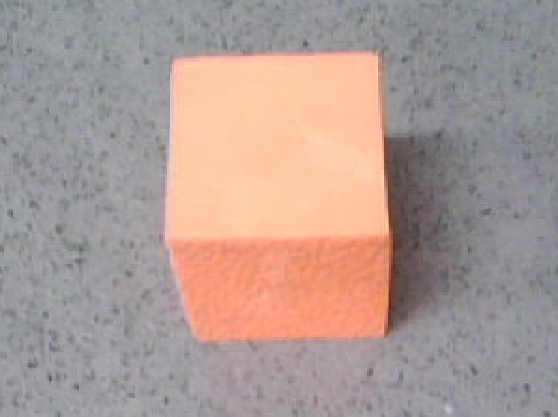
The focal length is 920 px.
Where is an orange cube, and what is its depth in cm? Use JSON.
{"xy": [278, 186], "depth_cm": 24.2}
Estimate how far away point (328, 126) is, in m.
0.252
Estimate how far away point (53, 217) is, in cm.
31.0
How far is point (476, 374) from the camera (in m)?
0.279
